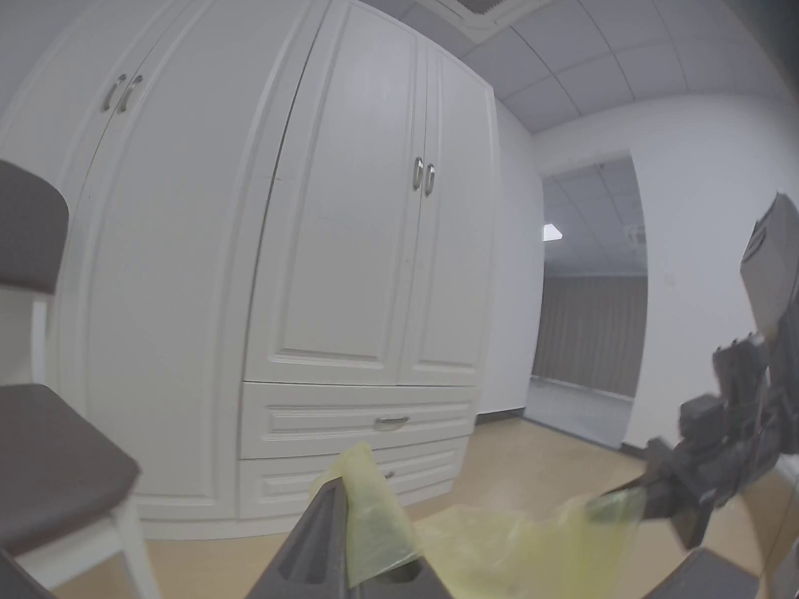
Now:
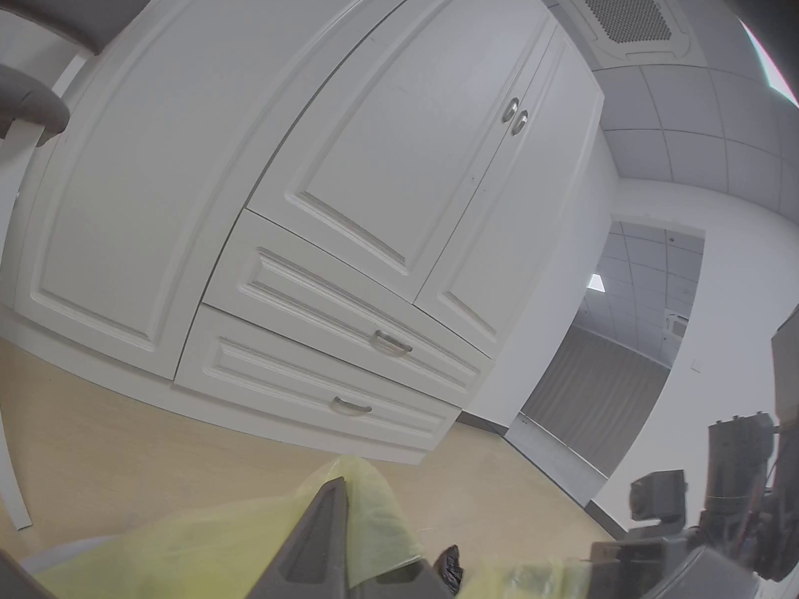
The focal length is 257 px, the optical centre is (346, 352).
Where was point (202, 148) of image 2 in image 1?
[187, 348]
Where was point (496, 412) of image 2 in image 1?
[506, 402]
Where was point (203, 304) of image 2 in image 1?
[240, 459]
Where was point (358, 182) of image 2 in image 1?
[318, 320]
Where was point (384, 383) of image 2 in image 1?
[397, 449]
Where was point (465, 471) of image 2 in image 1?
[495, 474]
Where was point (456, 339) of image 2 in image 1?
[441, 390]
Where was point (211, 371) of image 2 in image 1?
[264, 500]
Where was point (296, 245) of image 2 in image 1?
[292, 390]
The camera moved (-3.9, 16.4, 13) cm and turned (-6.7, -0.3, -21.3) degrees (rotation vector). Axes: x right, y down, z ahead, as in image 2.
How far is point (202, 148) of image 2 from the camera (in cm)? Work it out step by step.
Same point in image 1: (187, 348)
Lens distortion: too large to triangulate
Depth ~ 31.9 cm
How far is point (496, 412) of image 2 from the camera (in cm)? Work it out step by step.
Same point in image 1: (506, 402)
Lens distortion: too large to triangulate
Depth ~ 190.9 cm
